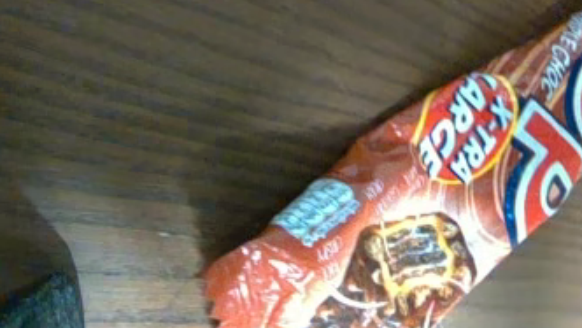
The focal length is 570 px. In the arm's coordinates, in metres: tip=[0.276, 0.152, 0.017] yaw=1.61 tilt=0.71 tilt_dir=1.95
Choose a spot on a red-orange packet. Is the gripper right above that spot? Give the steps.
Red-orange packet: pixel (446, 185)
Going straight down, the gripper lands at: (282, 273)
Gap right in the image ~ 0.051 m
Gap up in the image ~ 0.003 m
Image right, in the arm's axes = (cos(yaw), sin(yaw)) = (cos(1.61), sin(1.61)) = (-0.039, 0.999)
Image up, in the arm's axes = (-sin(yaw), cos(yaw)) = (-0.999, -0.039)
Move = gap right * image right + gap up * image up = 0.051 * (-0.039, 0.999) + 0.003 * (-0.999, -0.039) = (-0.005, 0.051) m
New position = tip + move = (0.276, 0.152) + (-0.005, 0.051) = (0.271, 0.203) m
Length of the move = sqrt((-0.005)**2 + 0.051**2) = 0.051 m
Lined up (within 0.02 m)? 0.051 >= 0.02, so no
